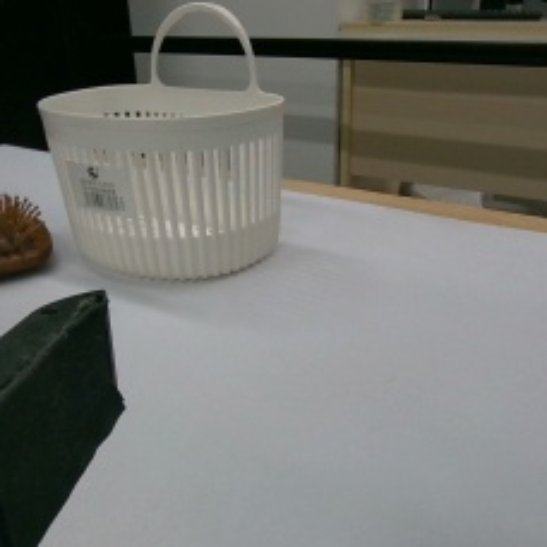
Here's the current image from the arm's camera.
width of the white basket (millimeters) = 140
